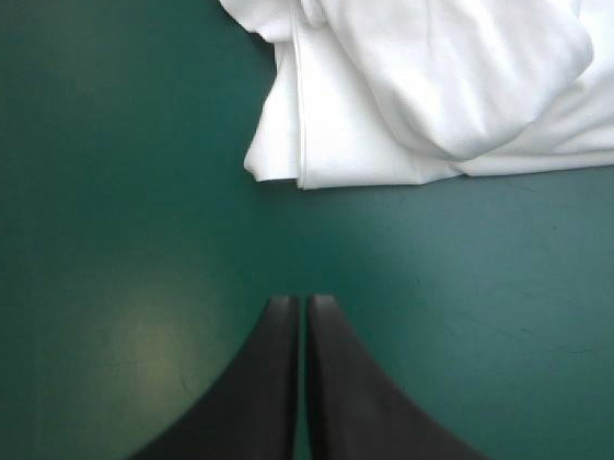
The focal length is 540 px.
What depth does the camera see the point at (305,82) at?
30.7 cm.
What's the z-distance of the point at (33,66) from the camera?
32.6 cm.
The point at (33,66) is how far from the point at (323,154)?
18.7 cm.
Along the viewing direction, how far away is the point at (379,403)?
7.8 cm.
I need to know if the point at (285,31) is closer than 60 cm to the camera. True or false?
True.
